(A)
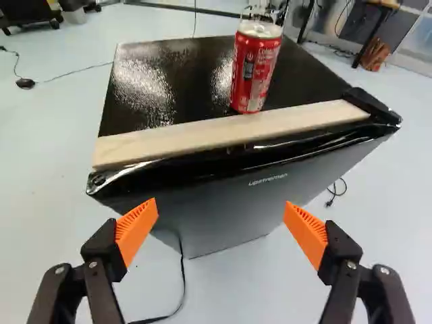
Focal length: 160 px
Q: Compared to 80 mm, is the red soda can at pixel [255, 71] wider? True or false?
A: false
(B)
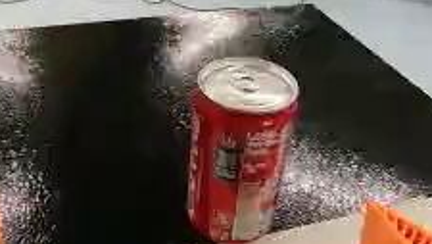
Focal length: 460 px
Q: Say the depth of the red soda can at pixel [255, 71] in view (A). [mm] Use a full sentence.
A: Seen from the camera, the red soda can at pixel [255, 71] in view (A) lies at a depth of 205 mm.
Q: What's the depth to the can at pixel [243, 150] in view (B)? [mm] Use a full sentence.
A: The can at pixel [243, 150] in view (B) is at a depth of 241 mm.
